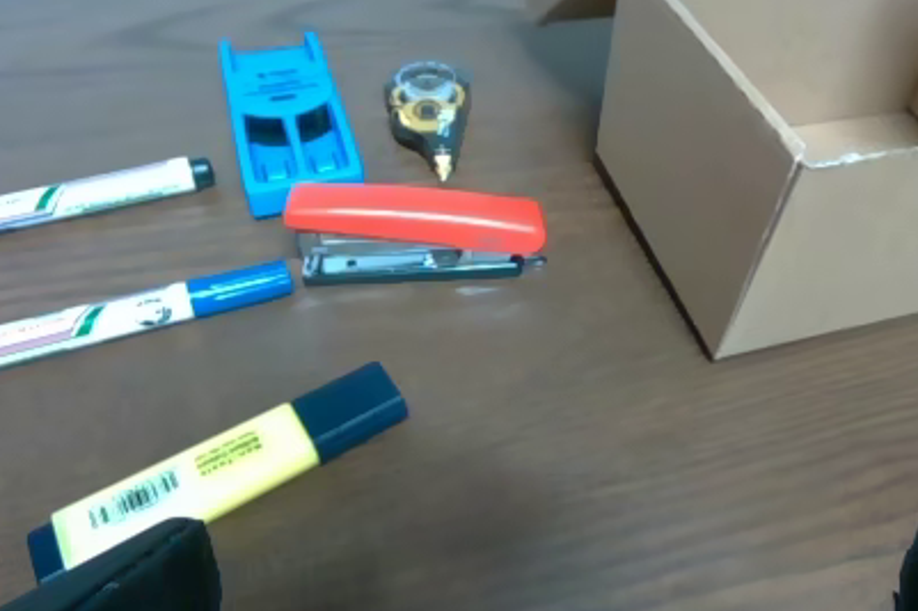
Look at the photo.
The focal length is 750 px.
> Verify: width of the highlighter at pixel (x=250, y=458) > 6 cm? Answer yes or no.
No
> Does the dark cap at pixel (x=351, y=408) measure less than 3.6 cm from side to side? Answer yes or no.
Yes
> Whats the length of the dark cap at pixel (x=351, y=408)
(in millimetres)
Maybe 32 mm.
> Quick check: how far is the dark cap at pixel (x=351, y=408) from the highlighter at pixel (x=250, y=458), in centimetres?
I get 4 cm.
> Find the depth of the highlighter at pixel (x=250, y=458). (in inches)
Approximately 9 in.
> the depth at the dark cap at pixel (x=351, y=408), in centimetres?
Approximately 25 cm.
